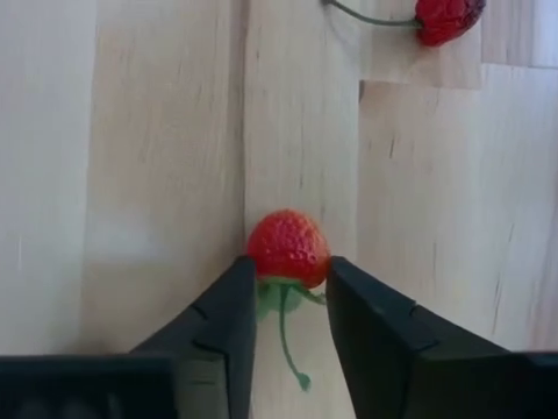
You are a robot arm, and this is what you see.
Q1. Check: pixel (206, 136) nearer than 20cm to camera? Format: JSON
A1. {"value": true}

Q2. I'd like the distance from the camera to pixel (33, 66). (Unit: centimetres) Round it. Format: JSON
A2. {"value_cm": 12}

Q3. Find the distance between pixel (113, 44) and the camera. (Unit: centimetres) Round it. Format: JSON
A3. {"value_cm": 12}

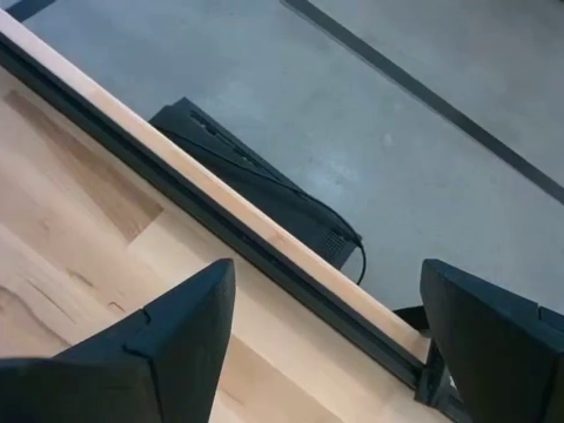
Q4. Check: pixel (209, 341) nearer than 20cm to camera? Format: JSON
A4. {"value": true}

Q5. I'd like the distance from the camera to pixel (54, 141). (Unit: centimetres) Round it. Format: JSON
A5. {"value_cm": 34}

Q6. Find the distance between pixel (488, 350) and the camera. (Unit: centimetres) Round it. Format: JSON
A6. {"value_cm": 7}

